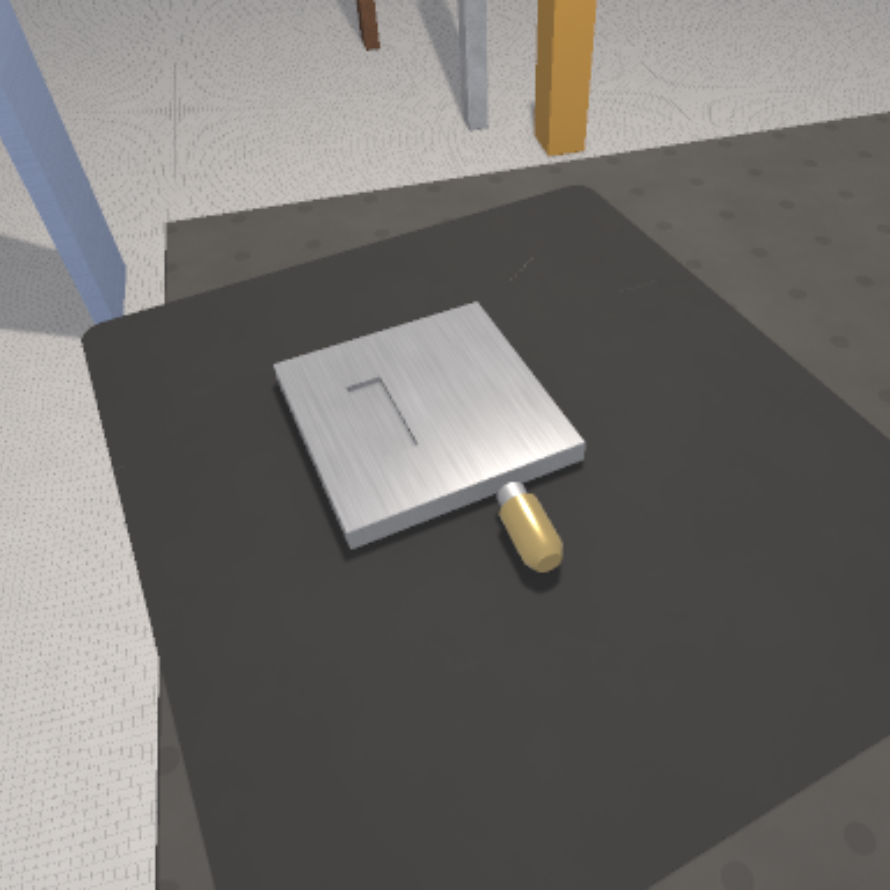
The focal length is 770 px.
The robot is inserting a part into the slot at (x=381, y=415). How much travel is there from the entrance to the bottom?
About 0.004 m.
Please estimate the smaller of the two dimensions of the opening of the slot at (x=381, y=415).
About 0.023 m.
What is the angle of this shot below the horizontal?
About 48 degrees.
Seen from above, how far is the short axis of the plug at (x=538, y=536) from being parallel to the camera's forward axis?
About 70 degrees.
